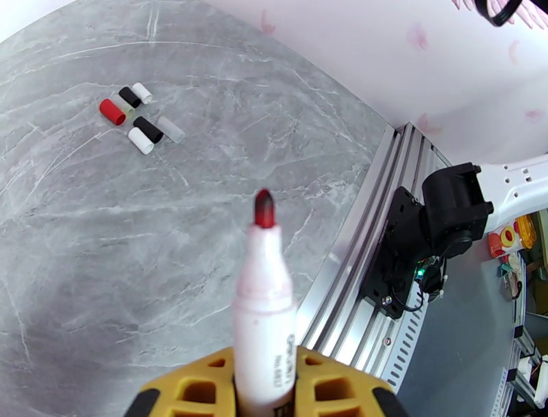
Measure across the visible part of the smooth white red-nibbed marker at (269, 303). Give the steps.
True span ≈ 1.7 cm
Opposite edges: (232, 303), (295, 303)
Span in the image = 295 - 232 = 63 px
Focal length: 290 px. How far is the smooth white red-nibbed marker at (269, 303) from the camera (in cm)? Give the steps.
Distance = focal length · true span / span in the image = 290 · 1.7 / 63 = 7.8 cm
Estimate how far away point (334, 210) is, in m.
0.349
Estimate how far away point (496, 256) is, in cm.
46.2
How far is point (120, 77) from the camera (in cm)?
31.7
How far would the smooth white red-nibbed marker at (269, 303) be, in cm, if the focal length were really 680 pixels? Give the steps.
Distance = focal length · true span / span in the image = 680 · 1.7 / 63 = 18.3 cm
